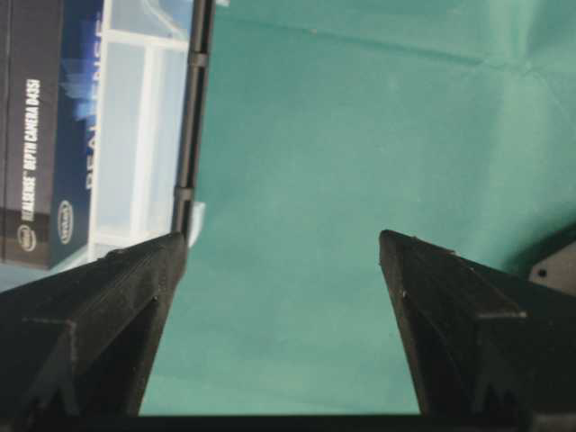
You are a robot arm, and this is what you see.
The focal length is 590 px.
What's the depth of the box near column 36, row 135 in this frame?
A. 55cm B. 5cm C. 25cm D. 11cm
C. 25cm
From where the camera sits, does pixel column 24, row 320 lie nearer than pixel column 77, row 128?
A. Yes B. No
A. Yes
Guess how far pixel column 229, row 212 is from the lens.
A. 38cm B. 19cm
A. 38cm
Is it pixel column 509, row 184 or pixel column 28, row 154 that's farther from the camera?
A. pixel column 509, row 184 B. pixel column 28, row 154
A. pixel column 509, row 184
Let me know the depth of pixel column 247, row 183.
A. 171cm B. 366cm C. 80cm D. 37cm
D. 37cm
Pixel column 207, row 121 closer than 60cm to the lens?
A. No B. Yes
B. Yes
